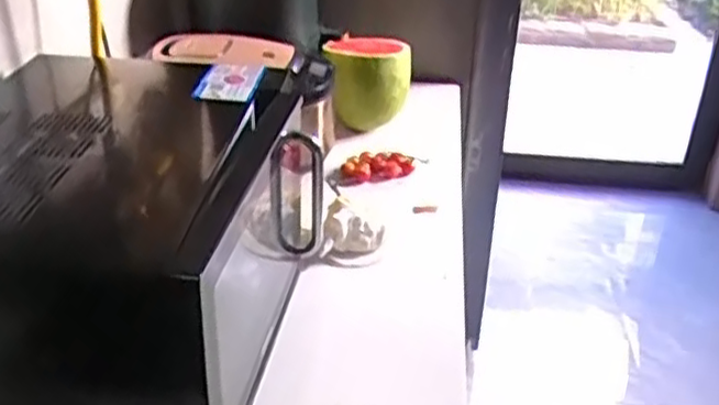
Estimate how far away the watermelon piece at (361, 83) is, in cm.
140.1
